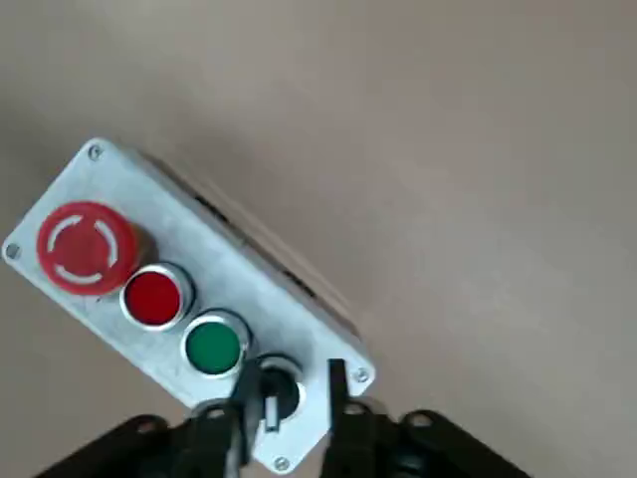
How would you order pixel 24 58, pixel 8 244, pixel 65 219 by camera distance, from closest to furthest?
1. pixel 65 219
2. pixel 8 244
3. pixel 24 58

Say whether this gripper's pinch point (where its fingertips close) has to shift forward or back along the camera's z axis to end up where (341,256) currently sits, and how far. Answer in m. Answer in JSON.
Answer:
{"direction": "forward", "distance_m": 0.086}

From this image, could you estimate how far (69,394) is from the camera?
0.801 ft

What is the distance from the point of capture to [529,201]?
242 mm

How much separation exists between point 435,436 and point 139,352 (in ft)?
0.45

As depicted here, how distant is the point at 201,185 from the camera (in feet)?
0.77

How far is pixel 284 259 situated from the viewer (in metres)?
0.24

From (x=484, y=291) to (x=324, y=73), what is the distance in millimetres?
169

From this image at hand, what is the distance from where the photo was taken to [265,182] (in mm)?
237

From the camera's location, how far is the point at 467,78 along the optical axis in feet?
0.77

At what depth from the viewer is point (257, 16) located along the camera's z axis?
0.23 metres

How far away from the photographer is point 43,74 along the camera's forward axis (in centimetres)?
22.8

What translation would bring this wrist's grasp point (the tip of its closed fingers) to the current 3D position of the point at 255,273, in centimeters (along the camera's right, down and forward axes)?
(-2.0, -4.0, 1.7)

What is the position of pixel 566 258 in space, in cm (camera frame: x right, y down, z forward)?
(15.9, 1.1, 24.6)

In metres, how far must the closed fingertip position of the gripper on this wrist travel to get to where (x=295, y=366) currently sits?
0.02

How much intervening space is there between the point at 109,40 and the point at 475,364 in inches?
11.92

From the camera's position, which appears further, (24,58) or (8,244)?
(24,58)

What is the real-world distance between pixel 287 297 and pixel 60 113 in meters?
0.18

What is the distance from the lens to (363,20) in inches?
9.06

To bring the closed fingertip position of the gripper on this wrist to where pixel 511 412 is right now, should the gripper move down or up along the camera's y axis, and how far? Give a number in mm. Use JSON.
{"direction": "down", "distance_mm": 59}

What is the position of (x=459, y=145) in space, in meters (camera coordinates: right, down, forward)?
(0.086, -0.059, 0.238)

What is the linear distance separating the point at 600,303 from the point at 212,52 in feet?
0.96

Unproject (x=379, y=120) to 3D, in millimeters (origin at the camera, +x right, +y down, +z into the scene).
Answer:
(37, -73, 235)

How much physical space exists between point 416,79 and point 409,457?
20.9cm

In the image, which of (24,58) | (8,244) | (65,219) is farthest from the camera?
(24,58)

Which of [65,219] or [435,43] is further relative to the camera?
[435,43]
